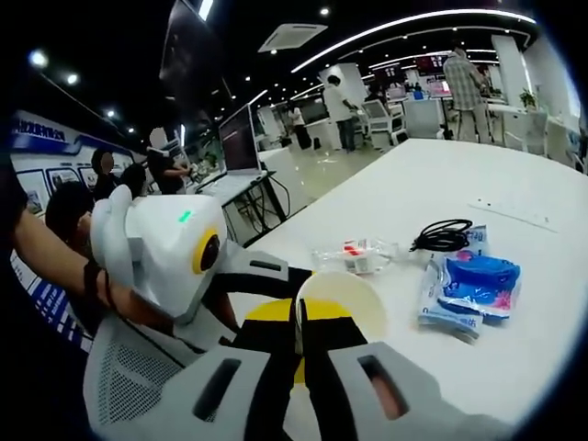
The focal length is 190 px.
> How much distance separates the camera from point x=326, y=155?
413.8 cm
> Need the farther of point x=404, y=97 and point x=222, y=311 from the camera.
point x=404, y=97
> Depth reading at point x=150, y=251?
7.0 cm
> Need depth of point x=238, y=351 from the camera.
6.0 cm
